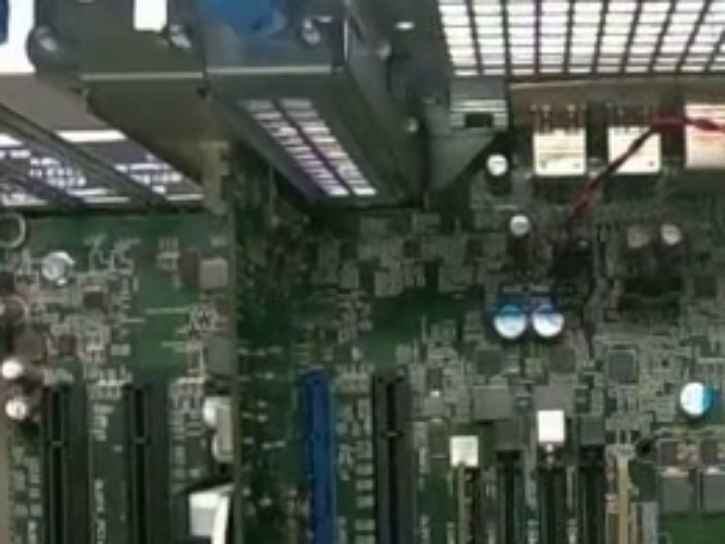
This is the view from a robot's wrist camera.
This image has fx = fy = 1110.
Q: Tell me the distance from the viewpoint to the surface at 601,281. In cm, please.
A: 27.3 cm
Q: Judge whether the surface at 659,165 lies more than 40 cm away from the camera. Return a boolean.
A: false
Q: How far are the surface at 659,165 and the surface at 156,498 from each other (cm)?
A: 14.9 cm
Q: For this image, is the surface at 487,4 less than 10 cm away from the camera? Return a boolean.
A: false
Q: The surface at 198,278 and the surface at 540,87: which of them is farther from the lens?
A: the surface at 198,278
